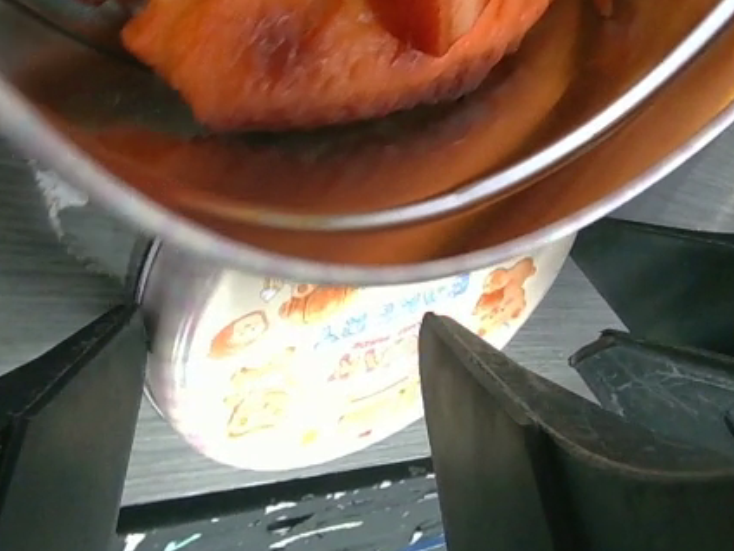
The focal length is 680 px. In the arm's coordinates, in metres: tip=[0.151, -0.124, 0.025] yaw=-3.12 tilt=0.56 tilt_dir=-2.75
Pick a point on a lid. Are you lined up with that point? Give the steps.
Lid: pixel (276, 373)
Going straight down, the gripper lands at: (271, 312)
Offset right in the image ≈ 0.002 m
Offset up in the image ≈ -0.022 m
Image right, in the arm's axes = (cos(yaw), sin(yaw)) = (cos(-3.12), sin(-3.12)) = (-1.000, -0.022)
Image up, in the arm's axes = (-sin(yaw), cos(yaw)) = (0.022, -1.000)
Move = offset right * image right + offset up * image up = 0.002 * (-1.000, -0.022) + (-0.022) * (0.022, -1.000) = (-0.002, 0.022) m
New position = tip + move = (0.151, -0.124) + (-0.002, 0.022) = (0.149, -0.102) m
Length of the move = sqrt((-0.002)^2 + 0.022^2) = 0.022 m
Lined up (within 0.02 m)? 0.022 >= 0.02, so no
